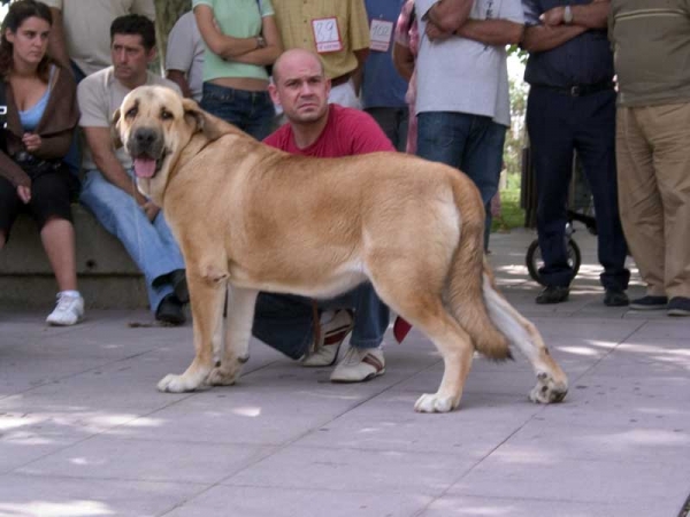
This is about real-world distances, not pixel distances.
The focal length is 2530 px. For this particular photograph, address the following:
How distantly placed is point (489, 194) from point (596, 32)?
1.31 meters

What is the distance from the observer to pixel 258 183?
1197 cm

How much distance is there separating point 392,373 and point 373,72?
17.6 feet

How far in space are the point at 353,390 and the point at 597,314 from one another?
4.29 m

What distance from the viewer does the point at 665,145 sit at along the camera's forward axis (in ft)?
51.8

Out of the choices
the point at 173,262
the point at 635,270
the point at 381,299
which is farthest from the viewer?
the point at 635,270

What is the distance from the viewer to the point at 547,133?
16.6 metres

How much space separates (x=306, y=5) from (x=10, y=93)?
6.61ft

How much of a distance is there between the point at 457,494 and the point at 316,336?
4.70m

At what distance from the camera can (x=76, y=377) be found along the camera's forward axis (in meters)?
13.0

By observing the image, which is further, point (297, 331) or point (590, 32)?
point (590, 32)

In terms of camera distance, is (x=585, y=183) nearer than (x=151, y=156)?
No

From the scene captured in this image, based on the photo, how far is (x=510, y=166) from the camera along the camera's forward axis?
47.9 meters

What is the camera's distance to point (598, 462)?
31.0 ft

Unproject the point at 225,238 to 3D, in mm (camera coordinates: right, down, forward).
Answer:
(-567, -96, 12058)

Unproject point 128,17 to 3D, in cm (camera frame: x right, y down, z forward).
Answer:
(-142, -158, 1655)

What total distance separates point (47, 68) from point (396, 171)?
5.86m

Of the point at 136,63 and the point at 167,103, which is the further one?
the point at 136,63

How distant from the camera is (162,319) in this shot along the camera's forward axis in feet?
52.5

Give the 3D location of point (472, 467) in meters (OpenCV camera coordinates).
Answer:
(0.47, 0.77, 9.38)

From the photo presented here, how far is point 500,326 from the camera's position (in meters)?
11.5

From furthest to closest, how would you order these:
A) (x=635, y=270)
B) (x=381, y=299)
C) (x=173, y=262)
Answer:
1. (x=635, y=270)
2. (x=173, y=262)
3. (x=381, y=299)

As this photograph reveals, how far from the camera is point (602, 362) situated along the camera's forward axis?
519 inches
